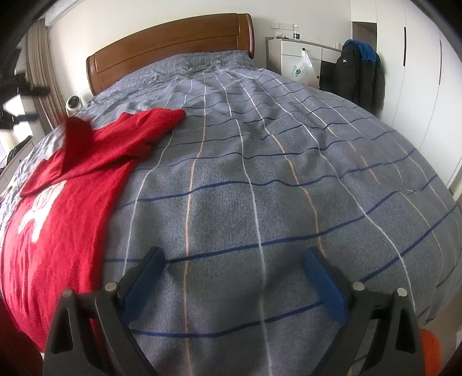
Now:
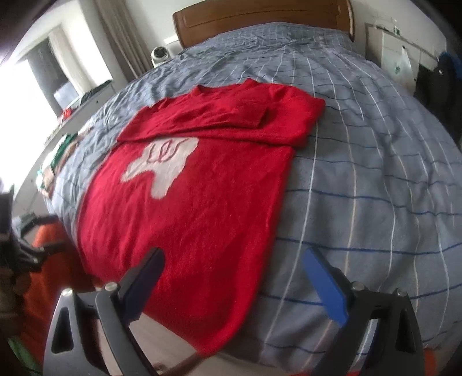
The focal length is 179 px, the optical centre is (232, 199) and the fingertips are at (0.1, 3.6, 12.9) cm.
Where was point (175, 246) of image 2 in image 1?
[44, 283]
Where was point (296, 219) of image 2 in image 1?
[122, 235]
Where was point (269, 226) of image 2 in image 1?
[95, 249]
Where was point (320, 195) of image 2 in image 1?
[148, 202]
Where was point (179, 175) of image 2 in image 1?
[47, 217]
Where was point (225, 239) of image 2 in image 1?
[68, 269]
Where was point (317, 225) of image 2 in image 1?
[141, 237]
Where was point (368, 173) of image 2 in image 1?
[213, 161]
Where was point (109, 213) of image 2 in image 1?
[13, 266]
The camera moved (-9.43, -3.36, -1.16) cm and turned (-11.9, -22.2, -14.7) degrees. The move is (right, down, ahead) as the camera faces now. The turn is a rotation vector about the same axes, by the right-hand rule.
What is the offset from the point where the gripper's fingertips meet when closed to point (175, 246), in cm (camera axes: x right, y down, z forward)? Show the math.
In image 1: (44, 283)
Lens distortion: too large to triangulate
Estimated depth ~ 16.8 cm
Right of the camera ~ -5.7 cm
Down from the camera ~ 4.7 cm
Offset = (right, down, depth) - fingertips = (-5.7, 4.7, 16.8) - (0.1, 3.6, 12.9) = (-5.8, 1.1, 3.9) cm
Between the fingers? no
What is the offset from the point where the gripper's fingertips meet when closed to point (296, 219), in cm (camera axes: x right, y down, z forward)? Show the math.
In image 1: (122, 235)
Lens distortion: too large to triangulate
Estimated depth ~ 15.4 cm
Right of the camera ~ 5.8 cm
Down from the camera ~ 1.8 cm
Offset = (right, down, depth) - fingertips = (5.8, 1.8, 15.4) - (0.1, 3.6, 12.9) = (5.7, -1.8, 2.5) cm
Between the fingers? no
